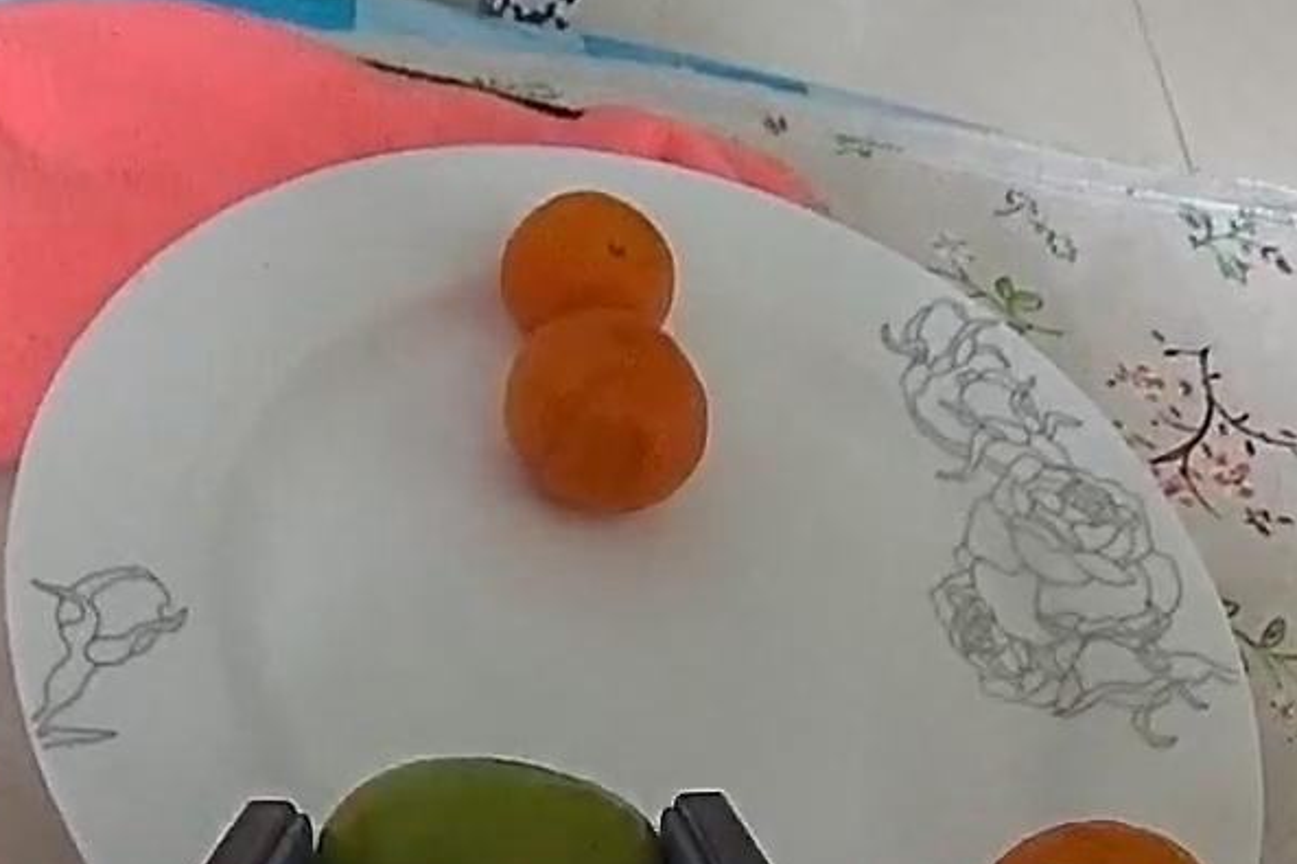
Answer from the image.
Q1. Confirm or deny: the orange near (600, 388) is wider than 20 mm. Return a boolean.
A1. True

Q2. The orange near (600, 388) — depth in mm? Just the number.
A2. 257

Q3. The orange near (600, 388) from the white plate near (915, 615), distance in mm? Just the number.
A3. 69

